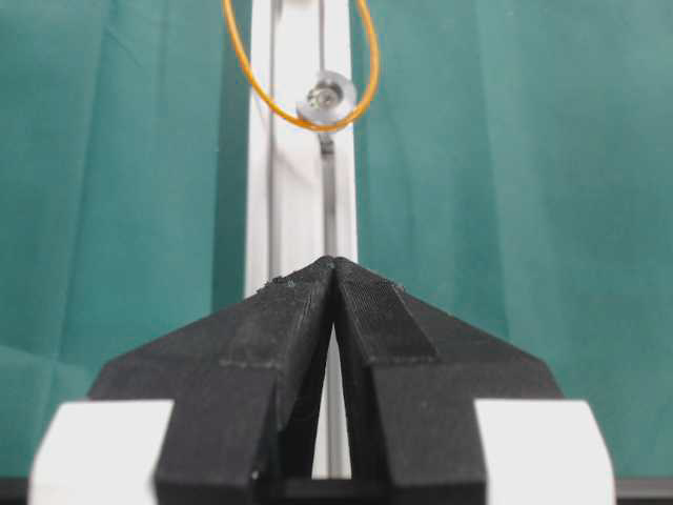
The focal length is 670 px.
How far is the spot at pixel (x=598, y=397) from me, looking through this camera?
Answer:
Roughly 33.8 cm.
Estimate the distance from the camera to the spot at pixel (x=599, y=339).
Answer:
The camera is 34.8 cm from the spot at pixel (x=599, y=339).
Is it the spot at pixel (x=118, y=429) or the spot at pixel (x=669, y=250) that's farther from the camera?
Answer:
The spot at pixel (x=669, y=250), it's more distant.
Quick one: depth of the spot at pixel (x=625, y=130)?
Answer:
Approximately 39.5 cm.
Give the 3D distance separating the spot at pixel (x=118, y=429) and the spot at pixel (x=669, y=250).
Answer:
I get 37.3 cm.
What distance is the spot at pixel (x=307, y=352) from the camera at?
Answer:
Close to 9.0 cm.
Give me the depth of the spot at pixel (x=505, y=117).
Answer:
Roughly 39.7 cm from the viewpoint.
